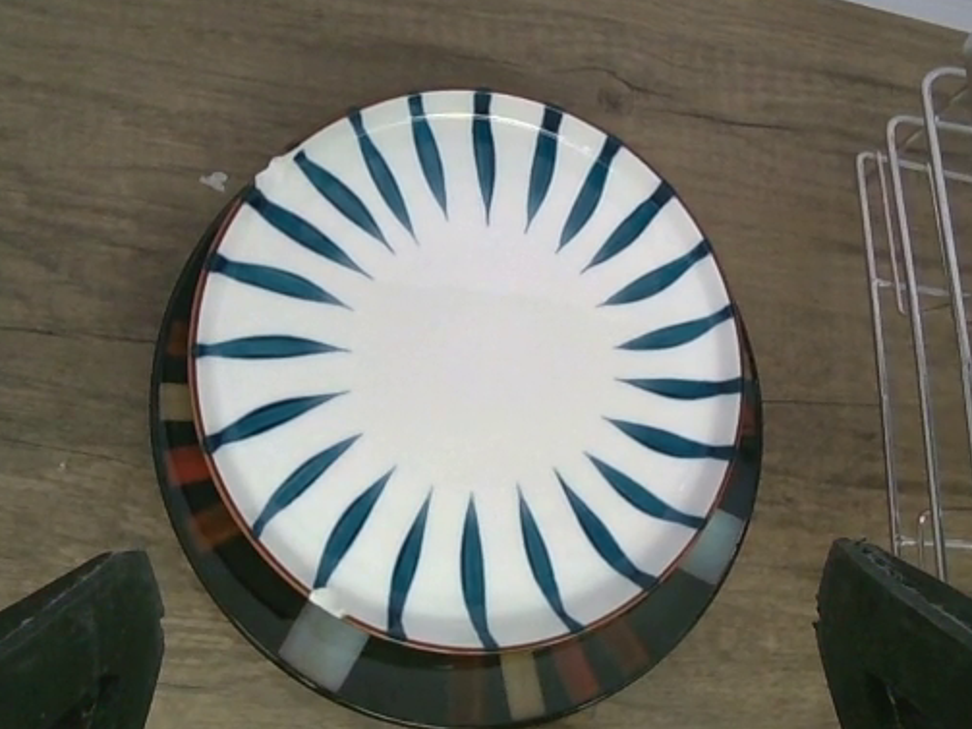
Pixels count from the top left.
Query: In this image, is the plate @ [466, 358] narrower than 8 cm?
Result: no
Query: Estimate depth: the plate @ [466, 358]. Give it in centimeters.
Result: about 27.9 cm
